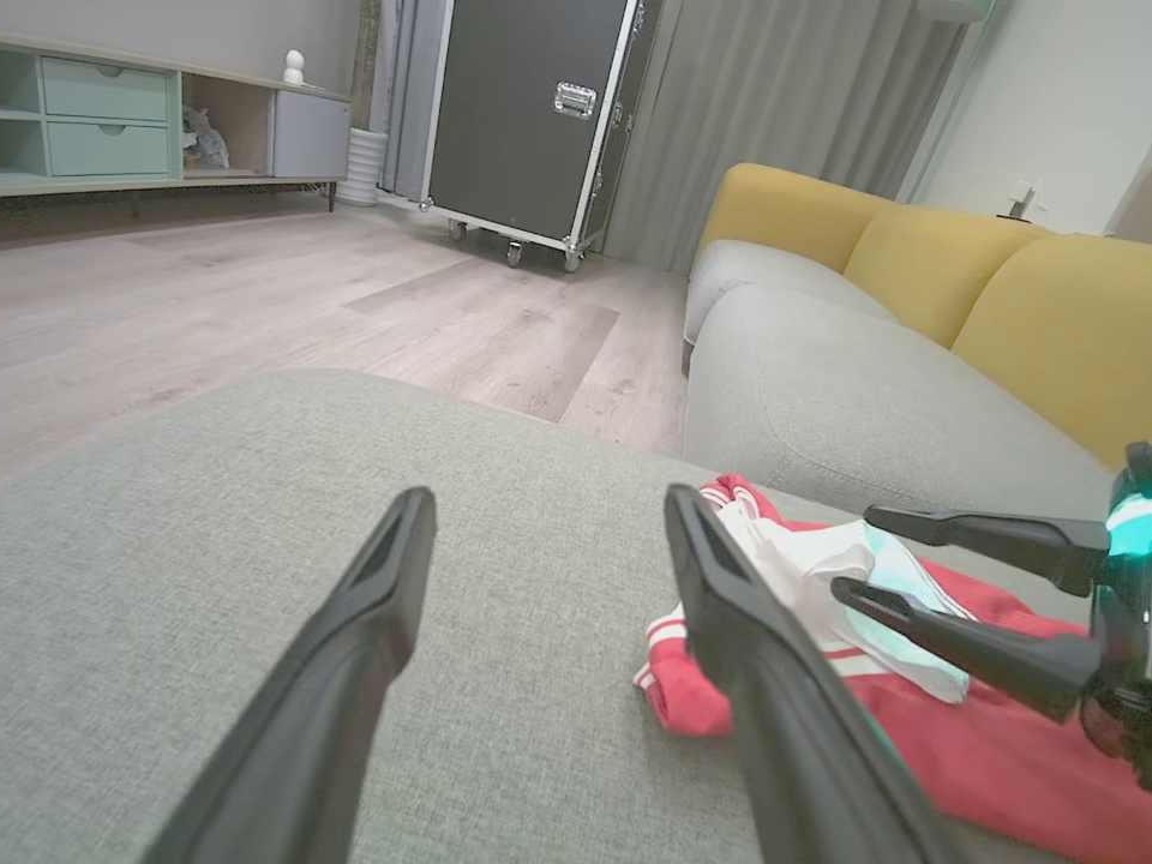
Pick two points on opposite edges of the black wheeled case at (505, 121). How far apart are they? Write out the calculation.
Actual size ≈ 70.9 cm
Endpoints: (436, 111), (608, 137)
Size in the image = √((608 - 436)² + (137 - 111)²) = 174 px
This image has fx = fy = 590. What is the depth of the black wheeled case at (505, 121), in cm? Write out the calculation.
Distance from the camera = focal length · actual size / size in the image = 590 · 70.9 / 174 = 240.4 cm
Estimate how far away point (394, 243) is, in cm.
246.4
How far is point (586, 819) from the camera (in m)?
0.184
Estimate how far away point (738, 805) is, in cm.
19.7
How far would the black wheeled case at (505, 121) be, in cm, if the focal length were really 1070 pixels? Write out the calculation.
Distance from the camera = focal length · actual size / size in the image = 1070 · 70.9 / 174 = 436.0 cm
